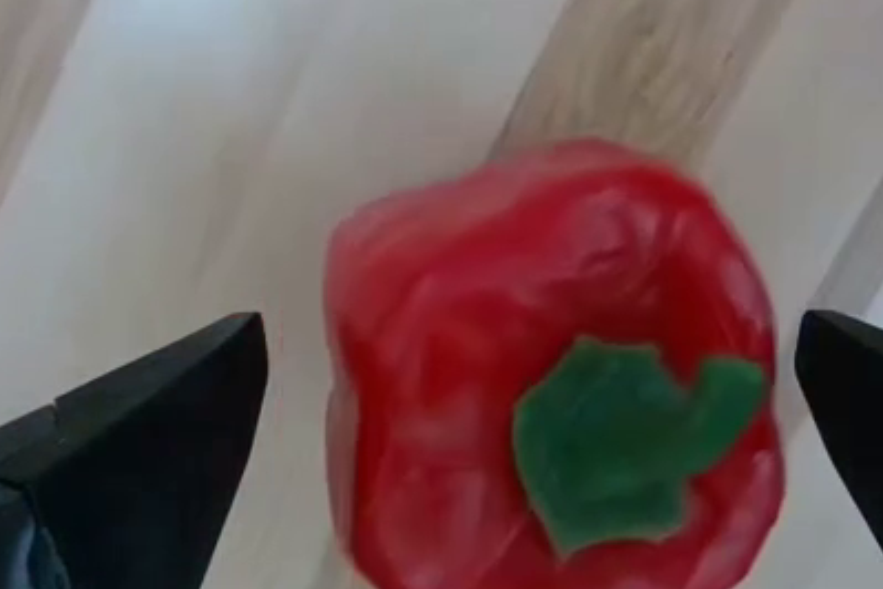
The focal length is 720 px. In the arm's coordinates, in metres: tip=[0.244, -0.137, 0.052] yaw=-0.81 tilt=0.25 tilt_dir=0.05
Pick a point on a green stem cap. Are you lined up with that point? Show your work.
Green stem cap: pixel (620, 435)
Spot straight below the gripper: (533, 349)
Error right in the image ≈ 0.006 m
Error up in the image ≈ -0.005 m
Image right, in the arm's axes = (cos(yaw), sin(yaw)) = (cos(-0.81), sin(-0.81)) = (0.689, -0.724)
Image up, in the arm's axes = (-sin(yaw), cos(yaw)) = (0.724, 0.689)
Move = error right × image right + error up × image up = 0.006 × (0.689, -0.724) + (-0.005) × (0.724, 0.689) = (0.001, -0.008) m
Goal = tip + move = (0.244, -0.137) + (0.001, -0.008) = (0.245, -0.145) m
Length of the move = √(0.001² + (-0.008)²) = 0.008 m
Lined up (within 0.02 m)? 0.008 < 0.02, so yes
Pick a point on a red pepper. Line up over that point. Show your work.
Red pepper: pixel (565, 257)
Spot straight below the gripper: (533, 349)
Error right in the image ≈ 0.000 m
Error up in the image ≈ 0.018 m
Image right, in the arm's axes = (cos(yaw), sin(yaw)) = (cos(-0.81), sin(-0.81)) = (0.689, -0.724)
Image up, in the arm's axes = (-sin(yaw), cos(yaw)) = (0.724, 0.689)
Move = error right × image right + error up × image up = 0.000 × (0.689, -0.724) + 0.018 × (0.724, 0.689) = (0.013, 0.012) m
Goal = tip + move = (0.244, -0.137) + (0.013, 0.012) = (0.257, -0.125) m
Length of the move = √(0.013² + 0.012²) = 0.018 m
Lined up to begin with (within 0.02 m)? 0.018 < 0.02, so yes
